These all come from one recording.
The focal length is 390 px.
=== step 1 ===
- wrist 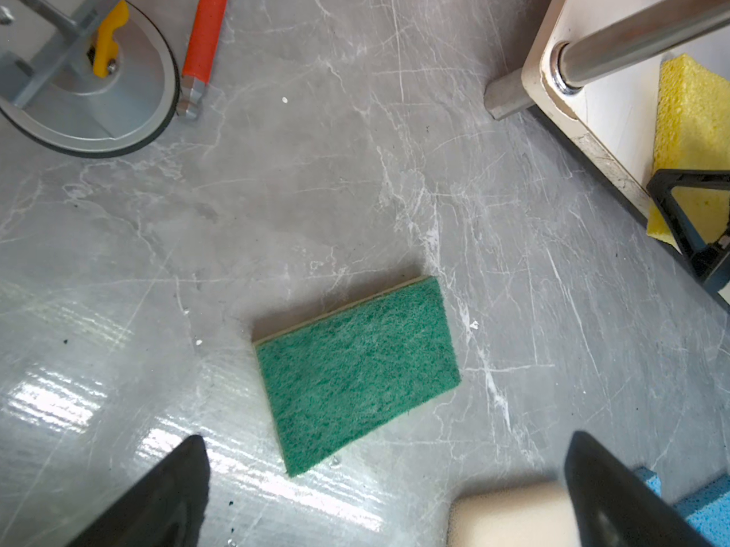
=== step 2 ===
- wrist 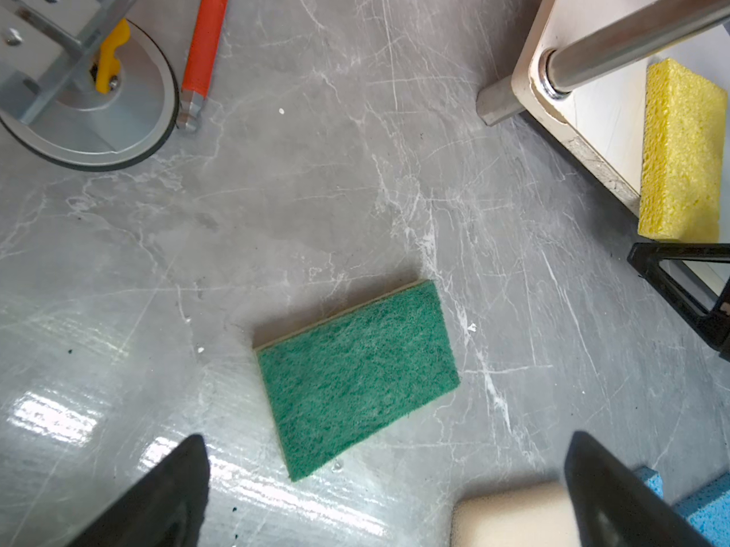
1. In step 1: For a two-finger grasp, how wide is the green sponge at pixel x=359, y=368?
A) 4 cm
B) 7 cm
B) 7 cm
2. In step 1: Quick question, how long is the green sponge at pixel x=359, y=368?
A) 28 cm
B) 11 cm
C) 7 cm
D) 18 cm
B) 11 cm
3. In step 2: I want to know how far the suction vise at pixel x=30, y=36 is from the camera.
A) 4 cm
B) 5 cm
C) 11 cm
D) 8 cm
C) 11 cm
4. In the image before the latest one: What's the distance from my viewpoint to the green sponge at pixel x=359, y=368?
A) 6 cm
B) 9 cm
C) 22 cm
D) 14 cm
C) 22 cm
